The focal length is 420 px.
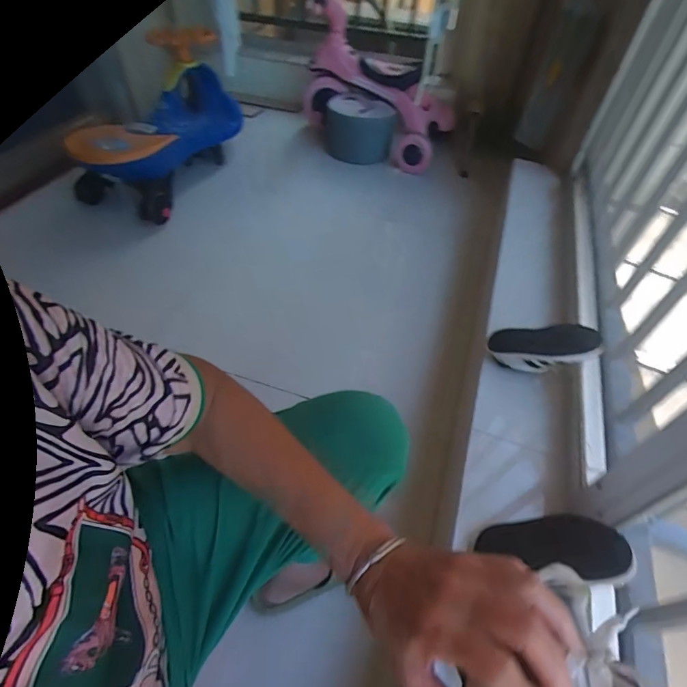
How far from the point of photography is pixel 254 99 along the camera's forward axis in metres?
2.10

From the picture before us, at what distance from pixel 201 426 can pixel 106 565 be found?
0.12m

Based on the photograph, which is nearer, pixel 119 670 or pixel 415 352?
pixel 119 670

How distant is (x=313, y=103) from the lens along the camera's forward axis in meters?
1.83

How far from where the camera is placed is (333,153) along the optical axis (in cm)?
183.1

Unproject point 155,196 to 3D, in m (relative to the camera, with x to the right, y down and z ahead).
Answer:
(-0.652, -0.510, 1.447)

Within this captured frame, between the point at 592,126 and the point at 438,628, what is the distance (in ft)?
4.49

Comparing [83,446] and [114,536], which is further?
[114,536]

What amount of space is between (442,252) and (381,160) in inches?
18.14

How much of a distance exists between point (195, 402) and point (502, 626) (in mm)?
259

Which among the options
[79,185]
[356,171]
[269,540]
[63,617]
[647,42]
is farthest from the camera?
[356,171]

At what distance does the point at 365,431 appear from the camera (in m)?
0.45

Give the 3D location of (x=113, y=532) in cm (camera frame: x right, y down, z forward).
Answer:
(-16.1, 13.2, 29.2)

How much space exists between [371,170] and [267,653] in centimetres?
167.1

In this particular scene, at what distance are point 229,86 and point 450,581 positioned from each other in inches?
95.05

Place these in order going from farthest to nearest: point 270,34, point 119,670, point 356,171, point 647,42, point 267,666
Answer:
1. point 270,34
2. point 356,171
3. point 647,42
4. point 267,666
5. point 119,670

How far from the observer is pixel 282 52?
2.21 metres

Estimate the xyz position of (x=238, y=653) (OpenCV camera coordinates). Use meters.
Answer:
(-0.169, 0.499, 0.672)

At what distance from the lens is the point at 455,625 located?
234mm

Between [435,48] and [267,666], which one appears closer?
[267,666]

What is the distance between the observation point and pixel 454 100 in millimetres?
1818

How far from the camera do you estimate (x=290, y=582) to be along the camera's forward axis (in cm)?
67.9

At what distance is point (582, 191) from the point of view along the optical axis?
1220mm
